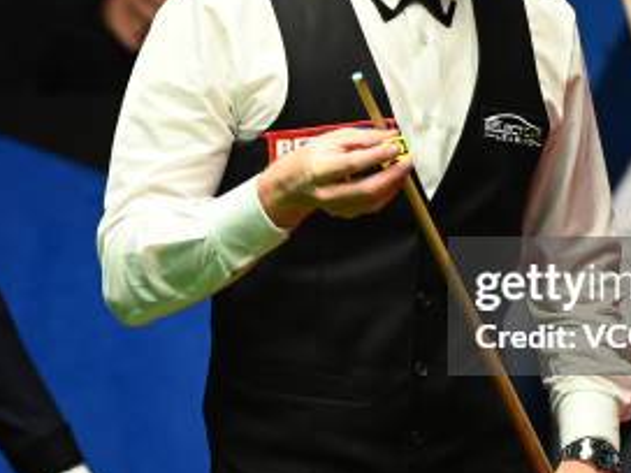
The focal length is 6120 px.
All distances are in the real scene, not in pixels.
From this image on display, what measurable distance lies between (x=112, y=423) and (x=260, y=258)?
3.74m

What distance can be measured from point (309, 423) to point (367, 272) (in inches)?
6.1

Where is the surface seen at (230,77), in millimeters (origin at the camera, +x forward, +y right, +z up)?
(5834, -81, 152)

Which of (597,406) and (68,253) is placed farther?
(68,253)

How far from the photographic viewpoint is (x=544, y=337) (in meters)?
6.10

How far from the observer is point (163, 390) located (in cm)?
949

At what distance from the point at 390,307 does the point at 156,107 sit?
1.00ft

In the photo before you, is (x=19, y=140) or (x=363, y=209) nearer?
(x=363, y=209)

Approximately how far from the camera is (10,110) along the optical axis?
994 centimetres

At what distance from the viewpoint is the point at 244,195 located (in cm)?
553

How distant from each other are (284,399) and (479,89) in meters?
0.37

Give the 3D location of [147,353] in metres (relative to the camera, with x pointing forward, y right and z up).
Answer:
(9.52, -0.26, -0.18)

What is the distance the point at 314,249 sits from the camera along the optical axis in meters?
5.87

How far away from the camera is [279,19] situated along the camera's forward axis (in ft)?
19.3

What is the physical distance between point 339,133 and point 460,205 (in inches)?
21.8

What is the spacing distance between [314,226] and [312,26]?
0.20 meters

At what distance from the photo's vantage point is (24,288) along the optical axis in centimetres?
964

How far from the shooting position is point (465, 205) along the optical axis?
5.93 meters

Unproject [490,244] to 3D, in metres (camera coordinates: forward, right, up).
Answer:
(6.00, 0.17, -0.01)

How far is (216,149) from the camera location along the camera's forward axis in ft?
19.1

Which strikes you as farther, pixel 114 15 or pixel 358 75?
pixel 114 15
